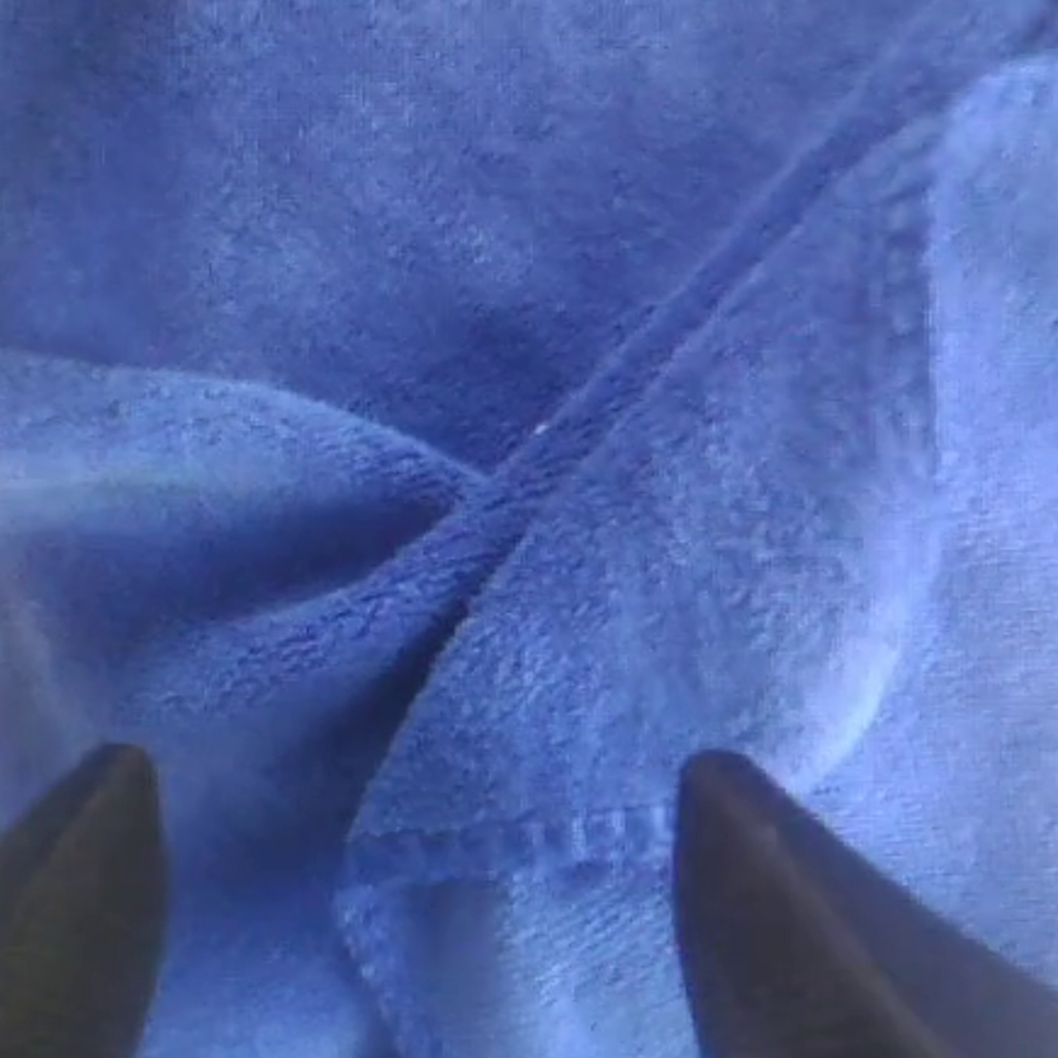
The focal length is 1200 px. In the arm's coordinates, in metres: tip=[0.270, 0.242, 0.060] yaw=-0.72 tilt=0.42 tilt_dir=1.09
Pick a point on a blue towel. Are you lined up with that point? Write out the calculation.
Blue towel: at (441, 414)
Spot straight below the gripper: (444, 808)
Gap right in the picture ≈ -0.002 m
Gap up in the picture ≈ 0.050 m
Picture right, in the arm's axes = (cos(yaw), sin(yaw)) = (cos(-0.72), sin(-0.72)) = (0.752, -0.659)
Picture up, in the arm's axes = (-sin(yaw), cos(yaw)) = (0.659, 0.752)
Move = gap right · picture right + gap up · picture up = -0.002 · (0.752, -0.659) + 0.050 · (0.659, 0.752) = (0.031, 0.039) m
New position = tip + move = (0.270, 0.242) + (0.031, 0.039) = (0.301, 0.281) m
Distance to move = √(0.031² + 0.039²) = 0.050 m
Lined up (within 0.02 m)? 0.050 ≥ 0.02, so no
